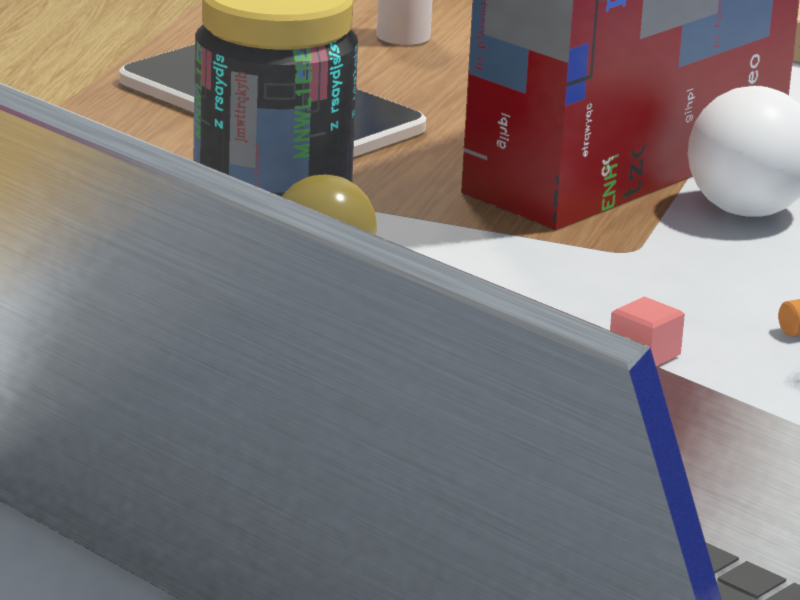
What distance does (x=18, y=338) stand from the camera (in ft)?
2.728

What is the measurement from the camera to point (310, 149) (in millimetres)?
1154

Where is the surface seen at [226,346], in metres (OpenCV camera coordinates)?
(-0.046, 0.012, 0.733)

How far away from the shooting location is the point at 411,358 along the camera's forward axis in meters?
0.665

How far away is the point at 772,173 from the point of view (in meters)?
1.179

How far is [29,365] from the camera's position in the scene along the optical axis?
841mm

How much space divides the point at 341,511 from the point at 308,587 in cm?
6.2

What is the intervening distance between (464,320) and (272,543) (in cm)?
19.4

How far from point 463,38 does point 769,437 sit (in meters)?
0.469

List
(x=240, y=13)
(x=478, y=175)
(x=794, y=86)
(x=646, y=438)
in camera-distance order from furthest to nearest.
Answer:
1. (x=794, y=86)
2. (x=478, y=175)
3. (x=240, y=13)
4. (x=646, y=438)

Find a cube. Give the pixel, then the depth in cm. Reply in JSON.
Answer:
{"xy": [651, 326], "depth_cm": 105.6}

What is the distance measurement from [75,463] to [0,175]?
5.74 inches

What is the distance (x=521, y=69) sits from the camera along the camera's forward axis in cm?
117.4

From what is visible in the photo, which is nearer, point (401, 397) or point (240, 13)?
point (401, 397)

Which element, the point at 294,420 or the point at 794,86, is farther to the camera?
the point at 794,86

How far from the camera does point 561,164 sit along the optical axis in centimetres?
117.3

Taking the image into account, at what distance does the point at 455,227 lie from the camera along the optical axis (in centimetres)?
118.5

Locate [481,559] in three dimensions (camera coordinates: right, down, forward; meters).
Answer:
(0.021, 0.067, 0.717)
